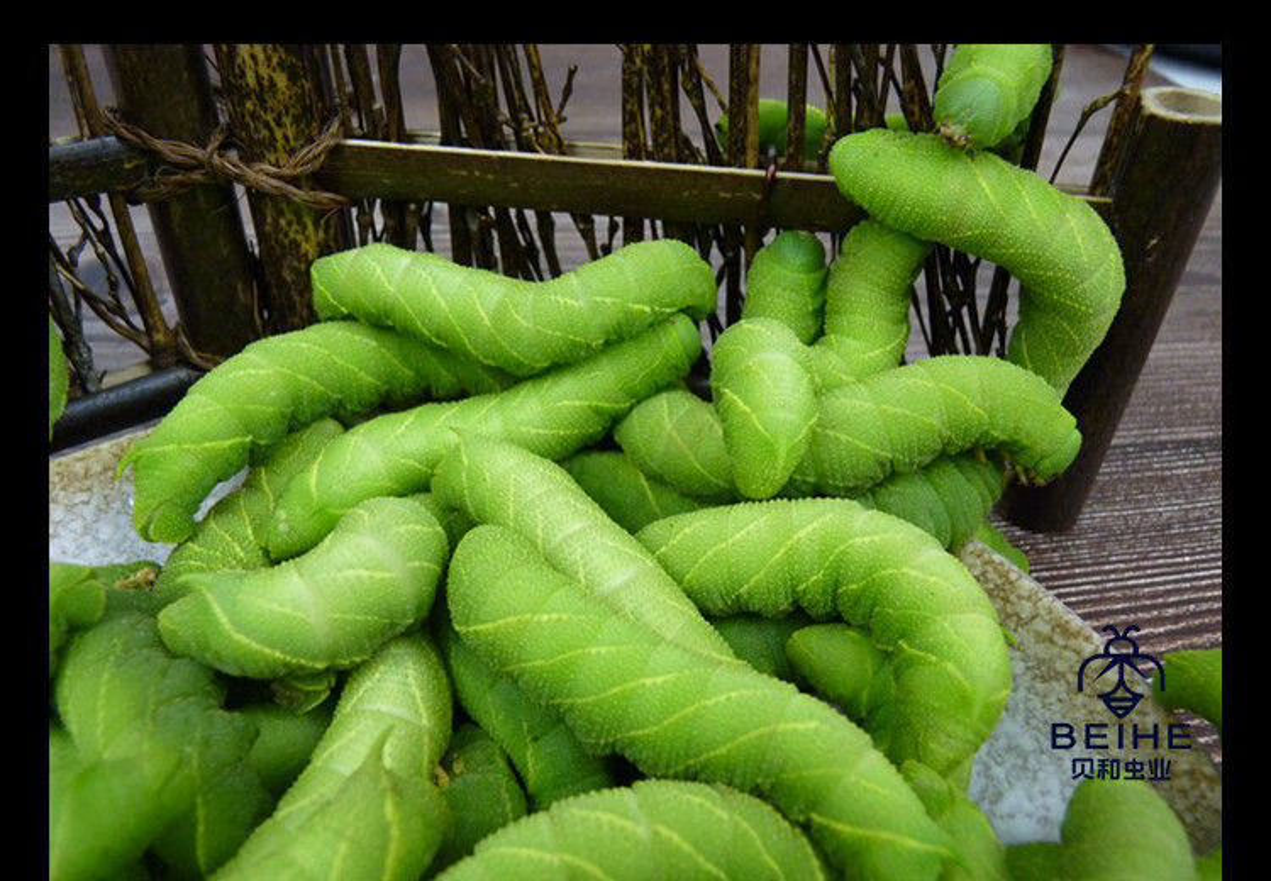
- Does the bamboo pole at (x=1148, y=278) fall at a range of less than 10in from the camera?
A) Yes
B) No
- A
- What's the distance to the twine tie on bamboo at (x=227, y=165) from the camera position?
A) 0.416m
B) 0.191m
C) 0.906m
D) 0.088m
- B
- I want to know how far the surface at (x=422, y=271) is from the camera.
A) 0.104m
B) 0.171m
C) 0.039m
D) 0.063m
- B
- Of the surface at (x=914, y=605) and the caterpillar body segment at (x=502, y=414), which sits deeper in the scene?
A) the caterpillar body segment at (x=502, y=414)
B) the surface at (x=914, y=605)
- A
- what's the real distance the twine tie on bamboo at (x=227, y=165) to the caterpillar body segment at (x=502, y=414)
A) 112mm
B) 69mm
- B
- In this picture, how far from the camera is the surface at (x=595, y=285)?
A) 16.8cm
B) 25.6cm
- A
